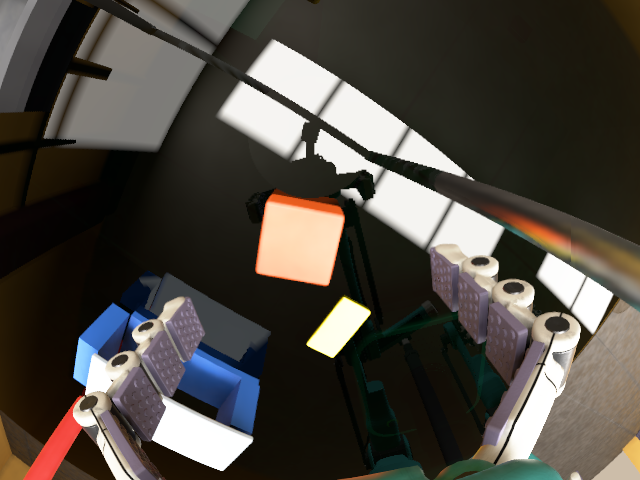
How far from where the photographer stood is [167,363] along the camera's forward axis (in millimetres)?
111

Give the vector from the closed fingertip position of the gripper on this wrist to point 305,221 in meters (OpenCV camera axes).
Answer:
(-0.006, -0.038, 0.068)

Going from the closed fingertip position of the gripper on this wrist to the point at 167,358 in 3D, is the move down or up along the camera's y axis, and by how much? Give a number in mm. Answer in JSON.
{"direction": "down", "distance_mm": 22}

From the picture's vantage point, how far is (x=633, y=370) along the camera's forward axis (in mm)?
1484

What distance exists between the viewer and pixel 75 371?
211 millimetres

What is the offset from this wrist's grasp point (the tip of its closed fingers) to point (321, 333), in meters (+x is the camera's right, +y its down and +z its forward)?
(0.006, 0.058, 0.128)

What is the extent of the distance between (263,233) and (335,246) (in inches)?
2.00

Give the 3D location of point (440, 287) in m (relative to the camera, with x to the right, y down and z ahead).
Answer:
(0.054, 0.021, 0.135)

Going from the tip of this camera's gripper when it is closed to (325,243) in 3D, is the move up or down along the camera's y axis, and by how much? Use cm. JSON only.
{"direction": "up", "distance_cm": 2.3}

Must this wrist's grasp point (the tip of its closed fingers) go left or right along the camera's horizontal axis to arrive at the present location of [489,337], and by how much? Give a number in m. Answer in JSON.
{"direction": "right", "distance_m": 0.060}

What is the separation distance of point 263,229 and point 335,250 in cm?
5.2

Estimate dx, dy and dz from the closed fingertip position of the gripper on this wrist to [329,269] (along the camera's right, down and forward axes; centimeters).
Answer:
(1.1, -0.4, 8.0)

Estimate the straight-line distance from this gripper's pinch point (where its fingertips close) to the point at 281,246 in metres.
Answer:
0.08

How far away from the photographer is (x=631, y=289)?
64 mm

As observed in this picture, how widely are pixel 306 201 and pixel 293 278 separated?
57mm

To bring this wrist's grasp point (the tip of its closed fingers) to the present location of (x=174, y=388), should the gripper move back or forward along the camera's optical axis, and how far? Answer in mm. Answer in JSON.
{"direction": "back", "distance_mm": 37}

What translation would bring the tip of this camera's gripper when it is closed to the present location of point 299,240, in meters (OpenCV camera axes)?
(-0.010, -0.025, 0.073)

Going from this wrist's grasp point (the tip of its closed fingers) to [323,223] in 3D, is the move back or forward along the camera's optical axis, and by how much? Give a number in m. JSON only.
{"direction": "forward", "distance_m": 0.069}

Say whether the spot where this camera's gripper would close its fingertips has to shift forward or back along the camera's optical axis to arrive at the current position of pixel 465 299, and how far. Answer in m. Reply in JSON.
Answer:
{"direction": "back", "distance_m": 0.039}

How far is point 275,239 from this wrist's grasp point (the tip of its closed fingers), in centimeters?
8.1
